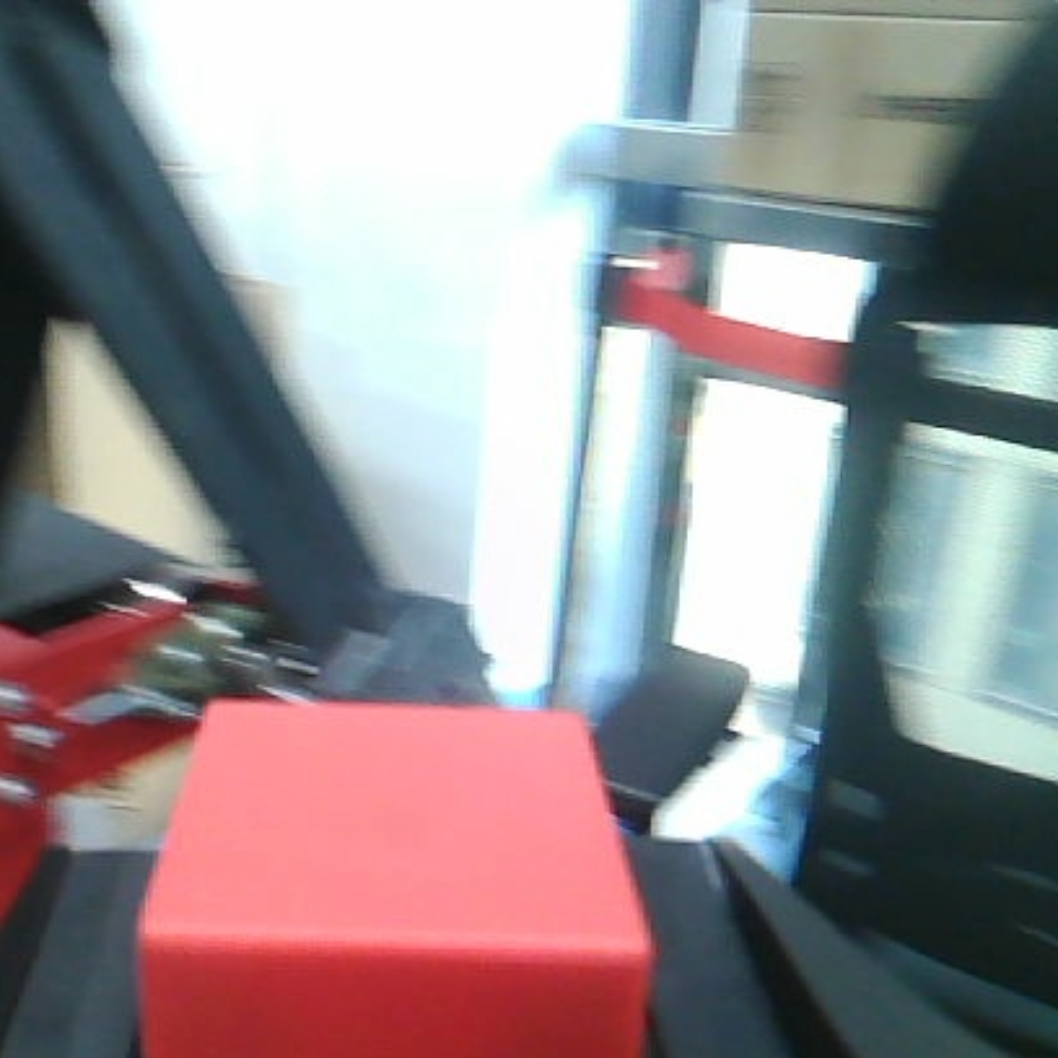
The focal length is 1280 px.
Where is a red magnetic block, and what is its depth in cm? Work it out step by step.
Pixel: (398, 952)
Edge pixels: (143, 973), (649, 973)
Size in pixels = 649 - 143 = 506 px
Physical size ~ 3.1 cm
Depth = focal length * physical size / size in pixels = 1280 * 3.1 / 506 = 7.8 cm
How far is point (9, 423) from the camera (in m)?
0.666
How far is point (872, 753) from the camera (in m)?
1.094
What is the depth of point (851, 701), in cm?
109.3
